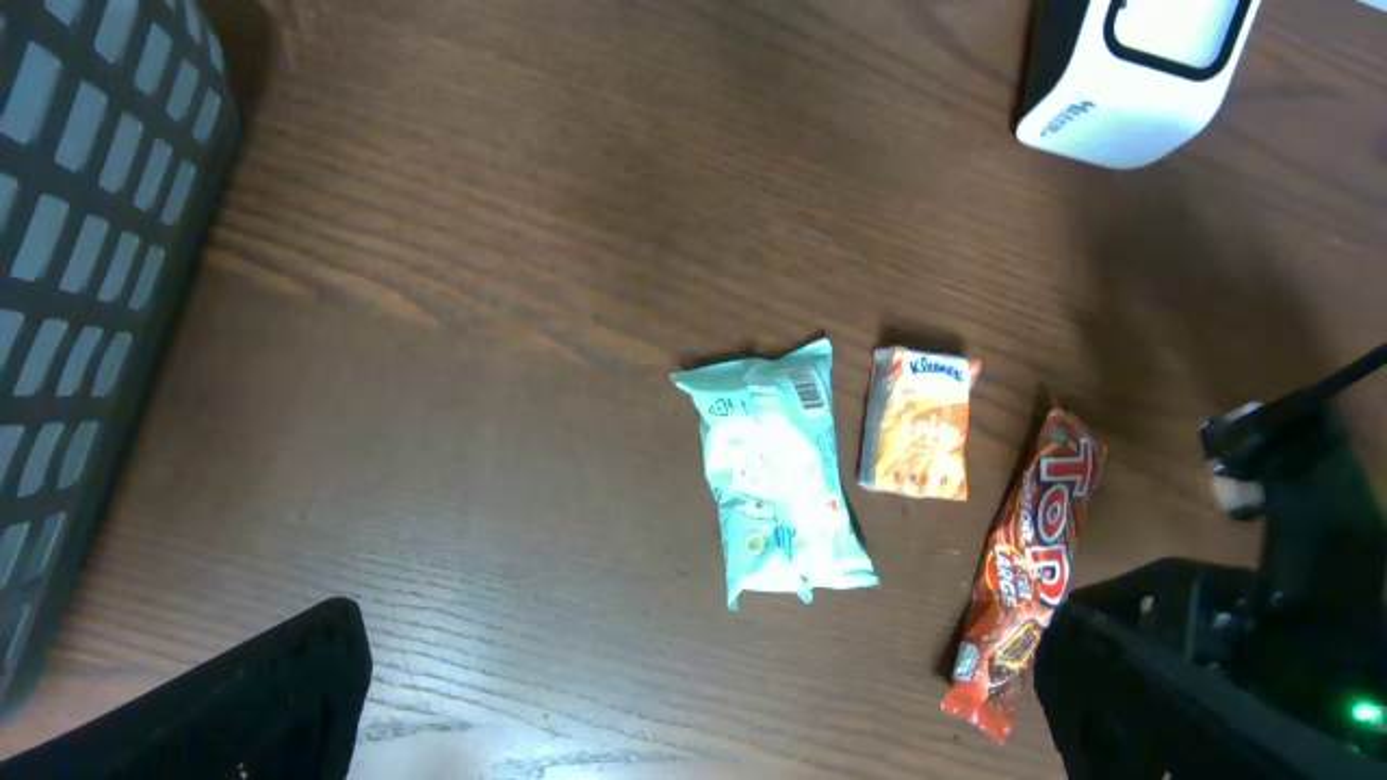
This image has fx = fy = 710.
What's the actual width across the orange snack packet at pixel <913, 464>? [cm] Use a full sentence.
From the image, the width of the orange snack packet at pixel <913, 464> is estimated at 4.9 cm.
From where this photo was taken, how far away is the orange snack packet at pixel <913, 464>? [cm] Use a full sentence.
The estimated depth of the orange snack packet at pixel <913, 464> from the camera is 34.8 cm.
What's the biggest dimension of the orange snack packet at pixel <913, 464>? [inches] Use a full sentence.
Judging from the image, the orange snack packet at pixel <913, 464> is about 2.8 in long.
